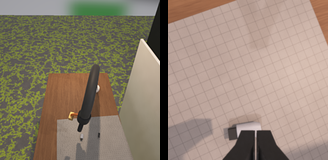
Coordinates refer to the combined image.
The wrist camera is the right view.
I want to know how far the plug located at (243, 126) is from the camera.
18.6 cm
I want to know how far the spot at pixel (280, 124) is from the camera.
20.1 cm
I want to know how far the spot at pixel (183, 43) is from the camera.
19.3 cm
I want to know how far the spot at pixel (202, 154) is from the camera.
19.3 cm
I want to know how far the spot at pixel (183, 143) is from the camera.
19.1 cm
I want to know how far the spot at pixel (201, 134) is from the camera.
19.3 cm
how far away is the spot at pixel (234, 41) from the camera in this shot
19.8 cm
Depth estimate for the spot at pixel (259, 98), please.
19.9 cm
